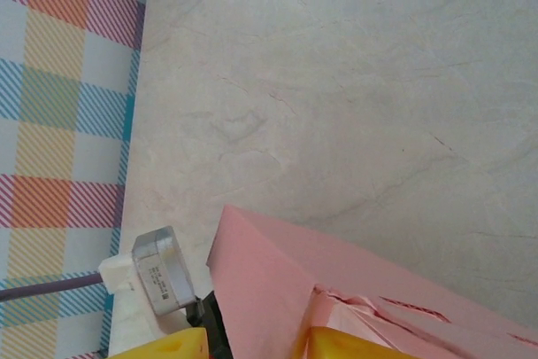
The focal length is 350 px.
**Question:** Point to a small grey block, then give the depth in metres. Return JSON.
**Answer:** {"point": [162, 270], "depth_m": 0.188}

